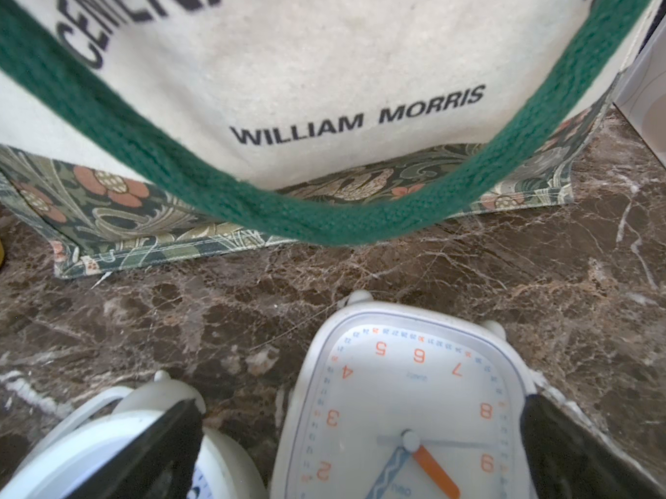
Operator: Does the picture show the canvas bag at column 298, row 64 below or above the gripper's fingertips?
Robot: Above.
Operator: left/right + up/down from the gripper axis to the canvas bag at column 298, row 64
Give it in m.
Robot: Left: 0.020 m, up: 0.085 m.
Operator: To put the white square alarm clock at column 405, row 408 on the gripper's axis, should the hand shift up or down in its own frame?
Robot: Down.
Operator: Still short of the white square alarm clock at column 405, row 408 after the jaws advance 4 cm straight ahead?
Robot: No.
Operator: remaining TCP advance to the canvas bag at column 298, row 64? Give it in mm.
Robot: 48 mm.
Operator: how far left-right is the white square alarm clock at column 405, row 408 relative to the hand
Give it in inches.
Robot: Right: 0.7 in.
